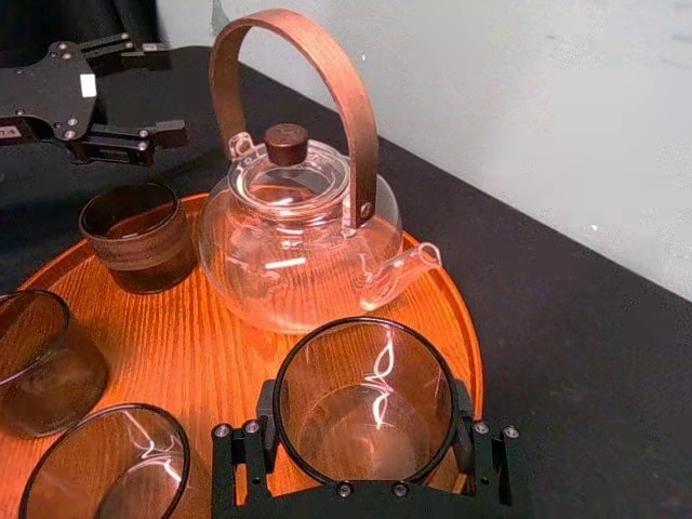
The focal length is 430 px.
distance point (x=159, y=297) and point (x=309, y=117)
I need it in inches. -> The actual distance between point (x=159, y=297) and point (x=309, y=117) is close to 12.5 in.
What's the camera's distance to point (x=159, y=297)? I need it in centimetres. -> The camera is separated from point (x=159, y=297) by 32.5 cm.
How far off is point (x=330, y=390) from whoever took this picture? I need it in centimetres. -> Point (x=330, y=390) has a depth from the camera of 20.0 cm.
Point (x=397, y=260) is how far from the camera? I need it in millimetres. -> Measured from the camera, point (x=397, y=260) is 247 mm away.
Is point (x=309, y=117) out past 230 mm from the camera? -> Yes.
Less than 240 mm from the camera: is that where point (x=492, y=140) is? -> No.
